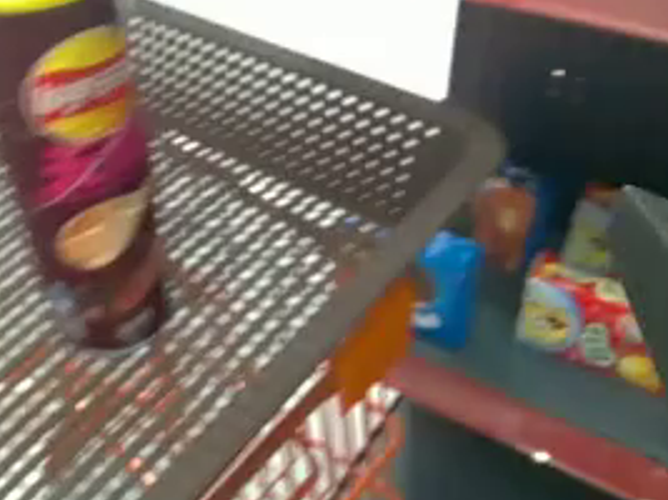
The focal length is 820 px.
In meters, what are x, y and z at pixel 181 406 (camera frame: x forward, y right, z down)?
(0.401, -0.076, 0.078)

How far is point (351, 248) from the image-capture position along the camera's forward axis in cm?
47.0

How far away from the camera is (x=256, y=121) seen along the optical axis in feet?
1.644

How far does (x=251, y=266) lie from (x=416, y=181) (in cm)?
10.3

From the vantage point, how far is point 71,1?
0.910 ft

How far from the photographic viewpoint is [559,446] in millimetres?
756

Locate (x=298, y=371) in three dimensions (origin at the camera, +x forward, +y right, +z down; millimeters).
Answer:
(335, -15, 49)

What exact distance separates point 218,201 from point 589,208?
0.407 m

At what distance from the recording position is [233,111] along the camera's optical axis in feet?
1.662

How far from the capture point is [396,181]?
46.7cm

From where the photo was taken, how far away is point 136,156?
0.341 m

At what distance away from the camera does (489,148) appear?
428 millimetres

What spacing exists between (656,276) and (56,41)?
0.232 meters

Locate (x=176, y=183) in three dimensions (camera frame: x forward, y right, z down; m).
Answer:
(0.507, -0.100, -0.042)

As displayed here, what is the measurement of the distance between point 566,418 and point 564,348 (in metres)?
0.067

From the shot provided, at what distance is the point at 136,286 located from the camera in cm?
38.6

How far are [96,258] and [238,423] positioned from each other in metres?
0.105
